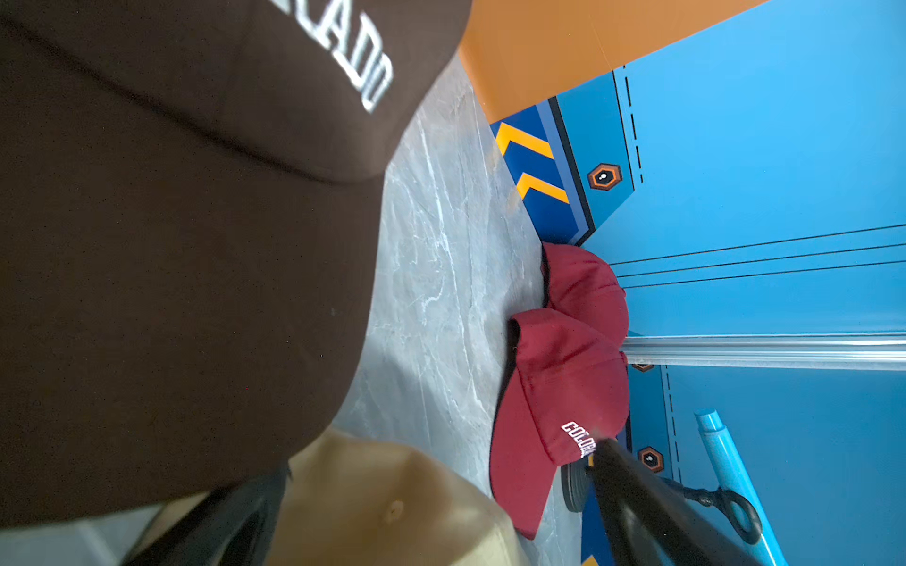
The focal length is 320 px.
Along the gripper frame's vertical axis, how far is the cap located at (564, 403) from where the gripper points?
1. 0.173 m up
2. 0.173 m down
2
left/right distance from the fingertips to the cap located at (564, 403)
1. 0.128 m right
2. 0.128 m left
1
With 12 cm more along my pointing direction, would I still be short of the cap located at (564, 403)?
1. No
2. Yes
2
